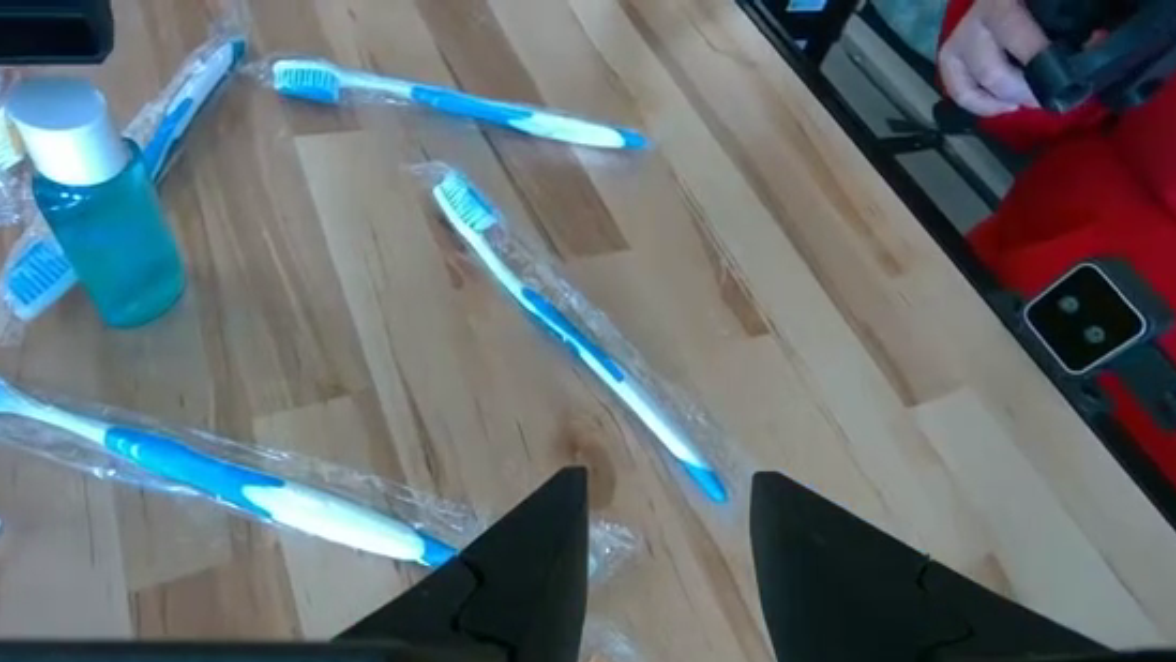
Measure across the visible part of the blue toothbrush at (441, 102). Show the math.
True span ≈ 18.6 cm
Edges: (273, 72), (646, 140)
Apparent span = √((646 - 273)² + (140 - 72)²) = 379 px
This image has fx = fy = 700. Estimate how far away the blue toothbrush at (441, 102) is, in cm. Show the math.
Depth = focal length × true span / apparent span = 700 × 18.6 / 379 = 34.4 cm
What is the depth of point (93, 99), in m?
0.190
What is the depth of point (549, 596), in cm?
7.0
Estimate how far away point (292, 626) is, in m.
0.213
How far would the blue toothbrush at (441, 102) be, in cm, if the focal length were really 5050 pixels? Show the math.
Depth = focal length × true span / apparent span = 5050 × 18.6 / 379 = 247.8 cm
